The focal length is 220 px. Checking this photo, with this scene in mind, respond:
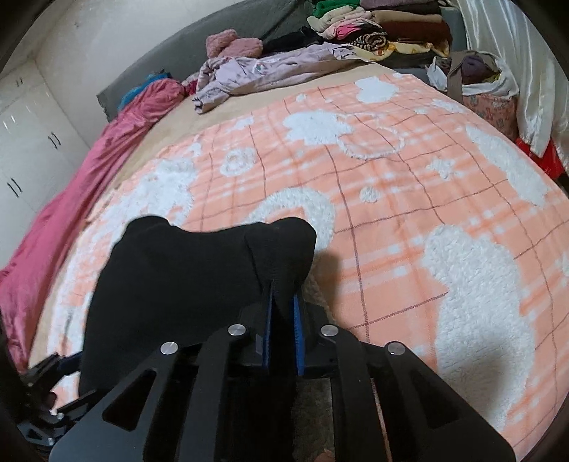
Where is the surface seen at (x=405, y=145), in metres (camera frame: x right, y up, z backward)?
(0.141, 0.102, -0.207)

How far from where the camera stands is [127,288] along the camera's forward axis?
0.142 meters

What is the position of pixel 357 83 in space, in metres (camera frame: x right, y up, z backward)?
(0.162, 0.323, -0.367)

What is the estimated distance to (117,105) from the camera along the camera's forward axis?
1.379m

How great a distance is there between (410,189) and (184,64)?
6.438ft

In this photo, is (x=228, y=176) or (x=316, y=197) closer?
(x=316, y=197)

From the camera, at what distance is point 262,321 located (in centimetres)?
8.6

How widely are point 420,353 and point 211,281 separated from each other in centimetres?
13.7

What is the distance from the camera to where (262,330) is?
81 millimetres

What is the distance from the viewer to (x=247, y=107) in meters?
0.482

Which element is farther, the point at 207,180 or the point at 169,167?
the point at 169,167

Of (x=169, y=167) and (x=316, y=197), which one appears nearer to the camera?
(x=316, y=197)

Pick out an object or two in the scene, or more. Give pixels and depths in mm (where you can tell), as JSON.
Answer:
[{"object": "crumpled lilac garment", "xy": [270, 71], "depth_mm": 531}, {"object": "pink quilt", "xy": [71, 185]}]

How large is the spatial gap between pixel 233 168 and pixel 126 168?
675 mm

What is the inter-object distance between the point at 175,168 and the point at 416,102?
451mm

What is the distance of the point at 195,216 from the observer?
10.07 inches

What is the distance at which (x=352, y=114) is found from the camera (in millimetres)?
286

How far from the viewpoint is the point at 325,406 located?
0.095 m
